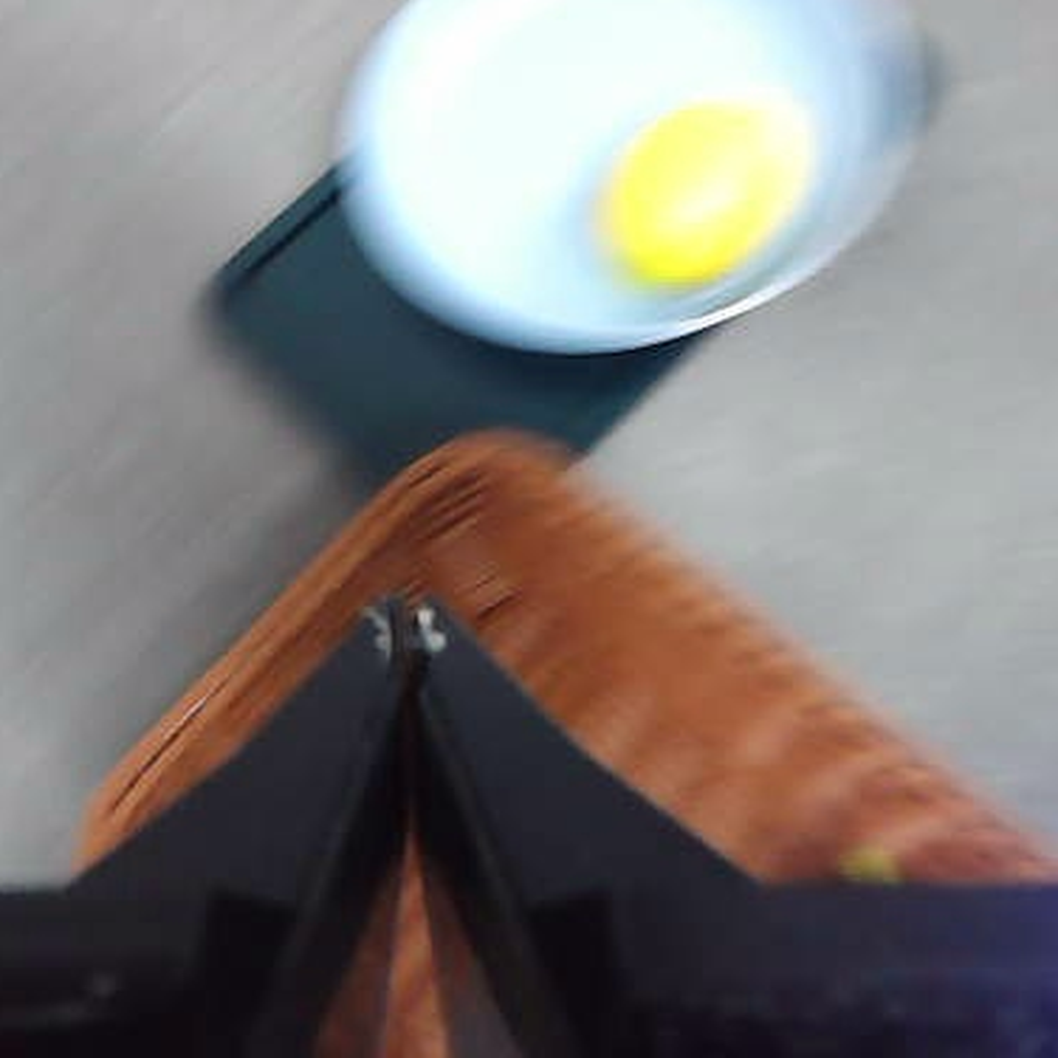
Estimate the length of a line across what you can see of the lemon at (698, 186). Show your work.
Real size ≈ 6.0 cm
Edges: (642, 130), (760, 248)
Size in the image = sqrt((760 - 642)^2 + (248 - 130)^2) = 167 px
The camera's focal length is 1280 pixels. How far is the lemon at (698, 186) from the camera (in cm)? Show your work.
Depth = focal length * real size / size in the image = 1280 * 6.0 / 167 = 46.0 cm
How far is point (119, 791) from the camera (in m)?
0.391
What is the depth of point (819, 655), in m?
0.422
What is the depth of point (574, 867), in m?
0.080
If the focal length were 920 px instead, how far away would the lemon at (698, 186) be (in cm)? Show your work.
Depth = focal length * real size / size in the image = 920 * 6.0 / 167 = 33.1 cm
